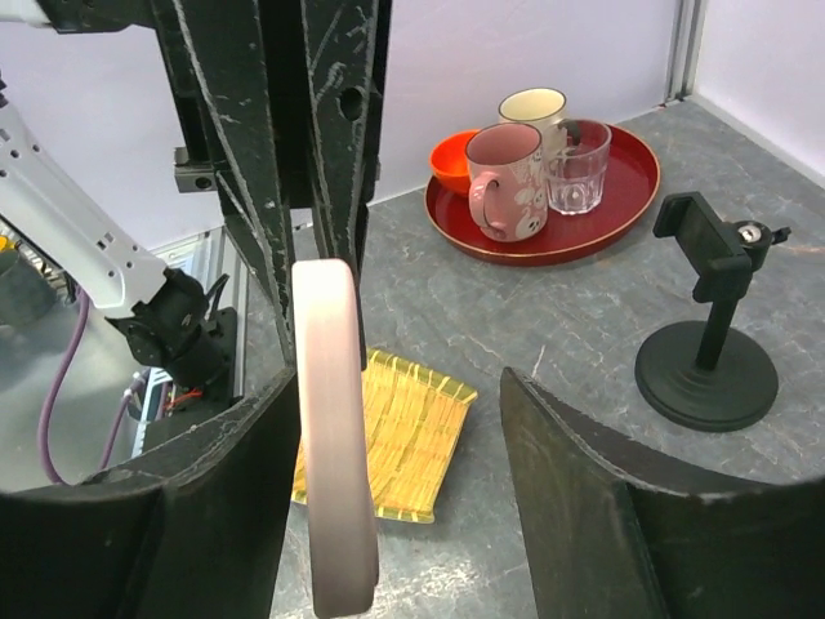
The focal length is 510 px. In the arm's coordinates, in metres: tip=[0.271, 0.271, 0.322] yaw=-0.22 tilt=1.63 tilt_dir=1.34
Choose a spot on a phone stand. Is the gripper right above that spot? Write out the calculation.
Phone stand: pixel (707, 335)
Where the gripper would land: below the image
Error right in the image ≈ 0.202 m
Error up in the image ≈ 0.180 m
Image right, in the arm's axes = (cos(yaw), sin(yaw)) = (cos(-0.22), sin(-0.22)) = (0.976, -0.218)
Image up, in the arm's axes = (-sin(yaw), cos(yaw)) = (0.218, 0.976)
Move = error right × image right + error up × image up = 0.202 × (0.976, -0.218) + 0.180 × (0.218, 0.976) = (0.236, 0.132) m
Target = tip + move = (0.271, 0.271) + (0.236, 0.132) = (0.507, 0.403) m
Length of the move = √(0.236² + 0.132²) = 0.270 m
Lined up (within 0.02 m)? 0.270 ≥ 0.02, so no
